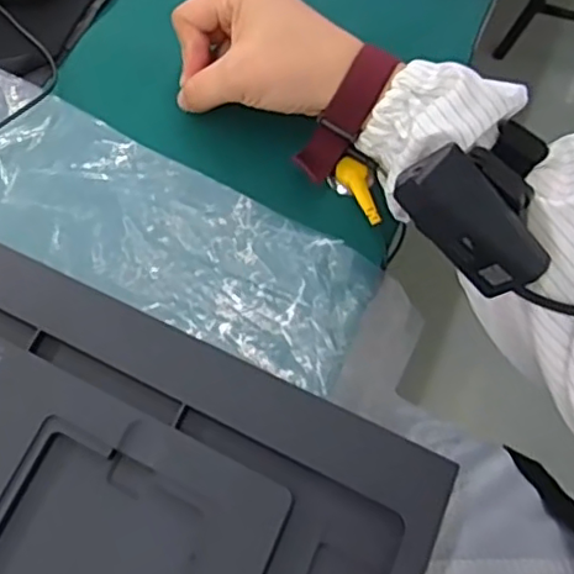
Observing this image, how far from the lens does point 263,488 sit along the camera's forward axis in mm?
309

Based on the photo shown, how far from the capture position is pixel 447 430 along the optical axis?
1.958 ft

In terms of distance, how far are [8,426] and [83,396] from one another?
0.034m

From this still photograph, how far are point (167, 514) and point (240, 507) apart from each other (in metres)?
0.030

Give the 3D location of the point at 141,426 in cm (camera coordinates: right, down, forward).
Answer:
(-6.3, 5.8, 31.0)

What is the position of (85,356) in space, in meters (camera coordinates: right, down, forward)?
(-0.091, 0.030, 0.319)

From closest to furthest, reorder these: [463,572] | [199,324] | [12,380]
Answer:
[12,380]
[199,324]
[463,572]

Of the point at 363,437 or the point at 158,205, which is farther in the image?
the point at 158,205

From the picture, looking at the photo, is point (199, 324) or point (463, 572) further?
point (463, 572)

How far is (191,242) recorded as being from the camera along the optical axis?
0.374m

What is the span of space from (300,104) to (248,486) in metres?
0.186

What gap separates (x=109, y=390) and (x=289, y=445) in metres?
0.080

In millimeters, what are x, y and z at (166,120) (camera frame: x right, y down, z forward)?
(-70, -96, 398)

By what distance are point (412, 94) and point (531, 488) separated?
1.119ft

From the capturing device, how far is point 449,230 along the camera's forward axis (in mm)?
327

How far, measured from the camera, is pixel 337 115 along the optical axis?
37.2 cm

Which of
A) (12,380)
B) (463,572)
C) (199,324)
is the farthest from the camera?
(463,572)

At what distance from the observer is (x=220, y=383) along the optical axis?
0.319 m

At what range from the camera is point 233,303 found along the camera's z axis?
1.198 ft

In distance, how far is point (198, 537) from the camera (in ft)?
0.986

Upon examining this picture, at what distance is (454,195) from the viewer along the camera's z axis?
1.060 feet

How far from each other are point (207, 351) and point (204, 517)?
0.067 meters
